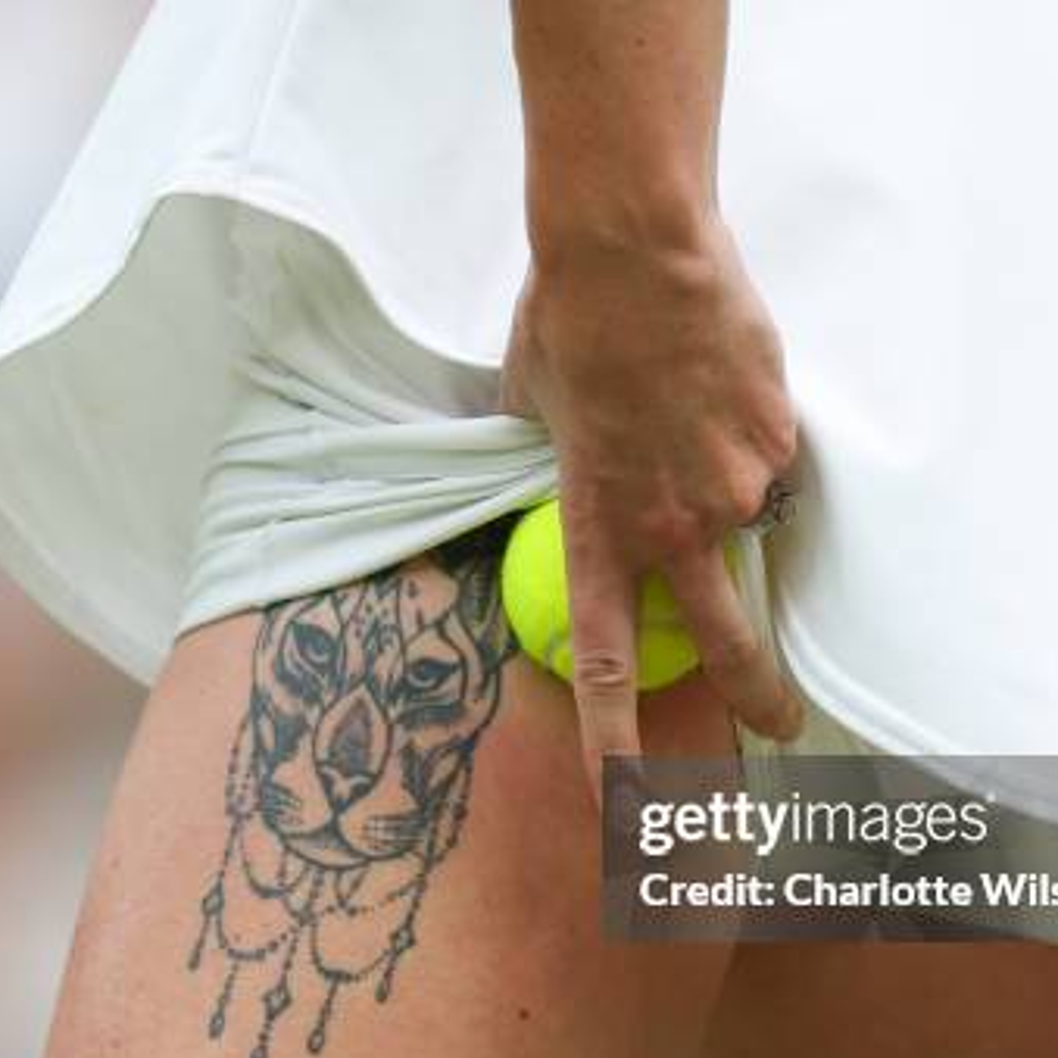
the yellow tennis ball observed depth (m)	1.2
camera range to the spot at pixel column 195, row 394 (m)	1.4
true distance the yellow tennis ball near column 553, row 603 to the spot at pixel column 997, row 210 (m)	0.2
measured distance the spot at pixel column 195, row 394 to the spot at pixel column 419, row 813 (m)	0.2
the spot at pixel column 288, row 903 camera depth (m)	1.2
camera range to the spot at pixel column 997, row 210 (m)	1.2
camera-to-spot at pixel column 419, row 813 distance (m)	1.2
